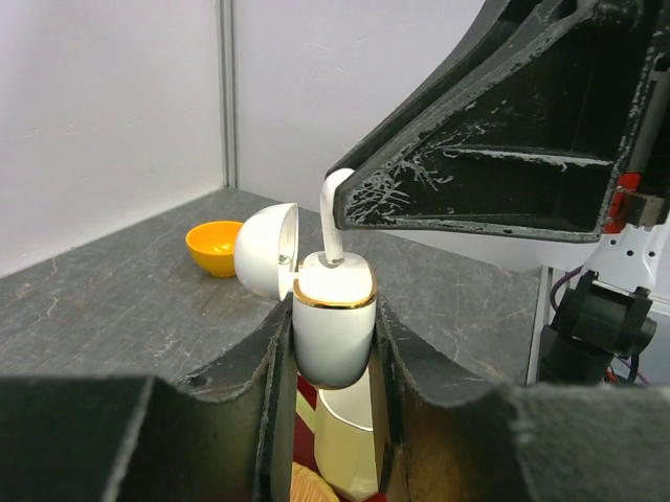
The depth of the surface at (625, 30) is 4.2 inches.
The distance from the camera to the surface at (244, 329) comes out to 21.2 inches.
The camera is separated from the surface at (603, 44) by 4.3 inches.
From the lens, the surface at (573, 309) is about 17.0 inches away.
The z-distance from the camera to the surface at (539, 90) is 4.5 inches.
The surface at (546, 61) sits 4.3 inches from the camera.
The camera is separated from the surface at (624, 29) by 4.2 inches.
